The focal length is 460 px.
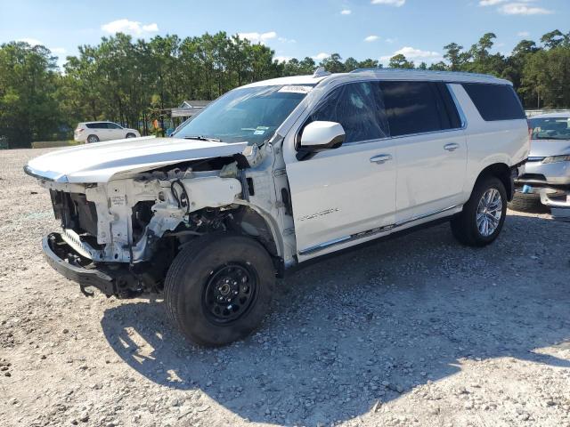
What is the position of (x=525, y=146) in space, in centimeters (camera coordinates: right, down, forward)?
(317, -89, 612)

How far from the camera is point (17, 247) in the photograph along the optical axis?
625 centimetres

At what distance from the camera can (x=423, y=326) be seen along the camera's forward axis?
3889 millimetres

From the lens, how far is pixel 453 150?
5.08 m

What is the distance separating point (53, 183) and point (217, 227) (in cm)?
131

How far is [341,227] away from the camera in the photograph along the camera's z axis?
4160 mm

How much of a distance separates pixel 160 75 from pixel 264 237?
51929 mm

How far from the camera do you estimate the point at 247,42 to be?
5216cm

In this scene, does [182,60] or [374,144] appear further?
[182,60]

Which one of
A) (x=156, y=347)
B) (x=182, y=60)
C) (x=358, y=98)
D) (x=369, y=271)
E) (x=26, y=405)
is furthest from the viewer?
(x=182, y=60)

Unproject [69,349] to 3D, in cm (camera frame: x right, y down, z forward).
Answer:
(-171, 108, 369)

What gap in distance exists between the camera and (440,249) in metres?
5.85

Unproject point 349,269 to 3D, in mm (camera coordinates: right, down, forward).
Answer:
(730, 630, 5258)

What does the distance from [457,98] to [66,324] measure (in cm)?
469

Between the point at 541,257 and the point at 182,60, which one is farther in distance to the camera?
the point at 182,60

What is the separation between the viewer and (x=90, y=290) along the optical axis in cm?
468

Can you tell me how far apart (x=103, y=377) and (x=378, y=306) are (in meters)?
2.39

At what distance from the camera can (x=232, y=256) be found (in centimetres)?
347

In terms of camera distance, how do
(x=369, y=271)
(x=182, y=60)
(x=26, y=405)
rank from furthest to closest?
(x=182, y=60), (x=369, y=271), (x=26, y=405)

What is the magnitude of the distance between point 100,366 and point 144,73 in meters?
51.1

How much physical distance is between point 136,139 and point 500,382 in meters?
3.70

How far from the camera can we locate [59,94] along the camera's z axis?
51312mm

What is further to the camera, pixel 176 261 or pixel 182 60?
pixel 182 60
